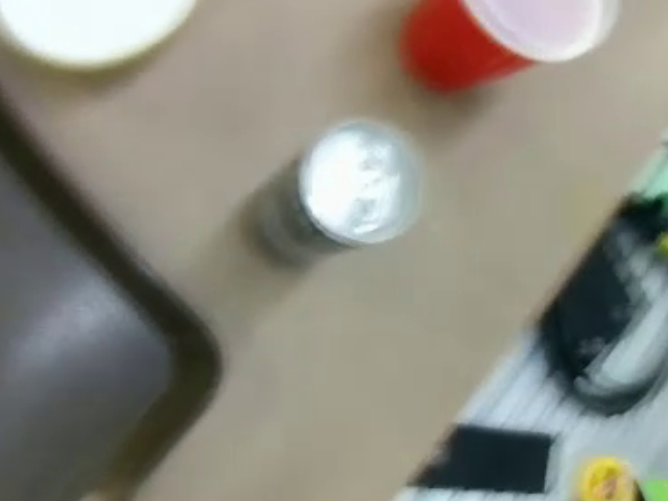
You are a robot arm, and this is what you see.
Q1. Please determine whether the spot at (x=37, y=300) is closer to the camera than the spot at (x=391, y=271).
a) No
b) Yes
A1. b)

Q2. Measure the straight-line distance from the spot at (x=391, y=271) to the spot at (x=60, y=46).
a) 8.3 in
b) 15.8 in
c) 4.4 in
d) 30.0 in
A2. a)

Q3. Find the distance between the spot at (x=247, y=26) and the camera.
a) 6.3 in
b) 13.5 in
c) 2.9 in
A3. b)

Q4. Distance of the spot at (x=60, y=46) from the lens?
a) 36.7 in
b) 64.9 in
c) 11.7 in
d) 20.8 in
A4. c)

Q5. How far into the scene is the spot at (x=162, y=131), counting from the camera?
a) 18.9 in
b) 12.7 in
A5. b)

Q6. How far is the spot at (x=100, y=349) to the spot at (x=216, y=449)?
a) 3.0 in
b) 10.3 in
c) 1.6 in
d) 5.6 in
A6. a)

